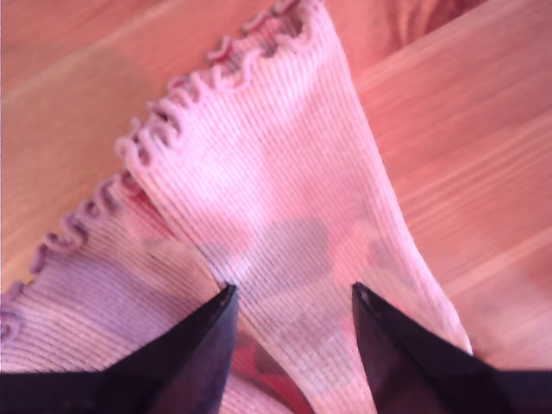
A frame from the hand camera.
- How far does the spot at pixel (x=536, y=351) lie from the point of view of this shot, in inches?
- 7.0 in.
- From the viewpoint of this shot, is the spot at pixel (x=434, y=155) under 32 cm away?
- Yes.
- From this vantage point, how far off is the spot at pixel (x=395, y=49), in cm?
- I'd say 12.8 cm.
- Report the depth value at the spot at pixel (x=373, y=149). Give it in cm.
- Roughly 13.5 cm.
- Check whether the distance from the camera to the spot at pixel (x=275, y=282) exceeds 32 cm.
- No.
